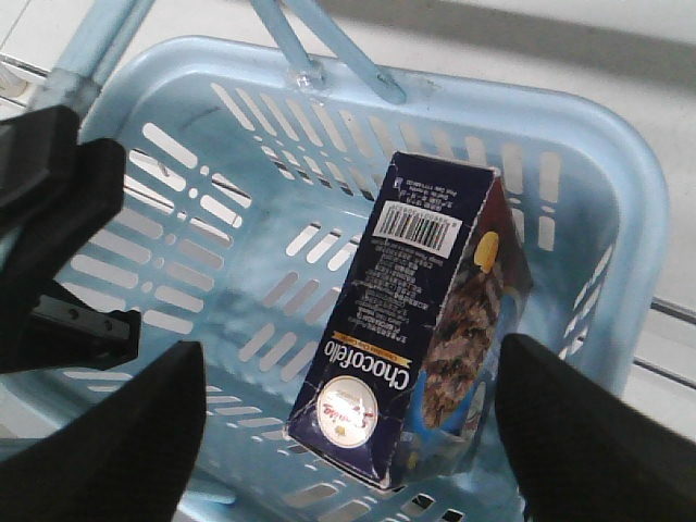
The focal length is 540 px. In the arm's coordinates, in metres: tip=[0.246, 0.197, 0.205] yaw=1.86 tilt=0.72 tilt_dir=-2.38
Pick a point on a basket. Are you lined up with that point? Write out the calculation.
Basket: at (257, 165)
Going straight down, the gripper lands at: (416, 381)
Gap right in the image ≈ -0.140 m
Gap up in the image ≈ 0.147 m
Image right, in the arm's axes = (cos(yaw), sin(yaw)) = (cos(1.86), sin(1.86)) = (-0.285, 0.958)
Image up, in the arm's axes = (-sin(yaw), cos(yaw)) = (-0.958, -0.285)
Move = gap right × image right + gap up × image up = -0.140 × (-0.285, 0.958) + 0.147 × (-0.958, -0.285) = (-0.101, -0.176) m
Goal = tip + move = (0.246, 0.197) + (-0.101, -0.176) = (0.145, 0.021) m
Distance to move = √((-0.101)² + (-0.176)²) = 0.203 m
Lined up (within 0.02 m)? 0.203 ≥ 0.02, so no
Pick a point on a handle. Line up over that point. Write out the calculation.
Handle: at (327, 29)
Going straight down, the gripper lands at: (416, 381)
Gap right in the image ≈ -0.024 m
Gap up in the image ≈ 0.125 m
Image right, in the arm's axes = (cos(yaw), sin(yaw)) = (cos(1.86), sin(1.86)) = (-0.285, 0.958)
Image up, in the arm's axes = (-sin(yaw), cos(yaw)) = (-0.958, -0.285)
Move = gap right × image right + gap up × image up = -0.024 × (-0.285, 0.958) + 0.125 × (-0.958, -0.285) = (-0.113, -0.059) m
Goal = tip + move = (0.246, 0.197) + (-0.113, -0.059) = (0.133, 0.138) m
Distance to move = √((-0.113)² + (-0.059)²) = 0.127 m
Lined up already (within 0.02 m)? 0.127 ≥ 0.02, so no
